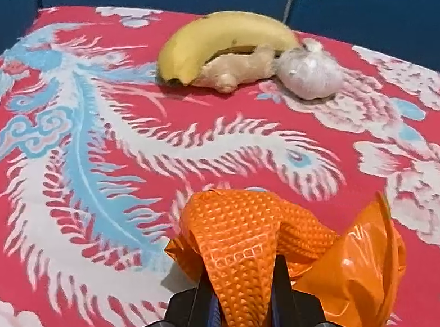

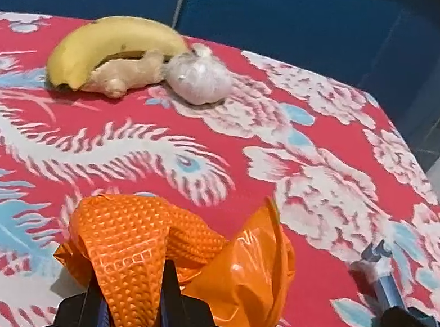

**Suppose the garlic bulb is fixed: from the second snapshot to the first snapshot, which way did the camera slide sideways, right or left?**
left

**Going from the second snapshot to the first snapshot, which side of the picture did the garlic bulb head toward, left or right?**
right

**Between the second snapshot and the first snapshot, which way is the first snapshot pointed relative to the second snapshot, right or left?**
left

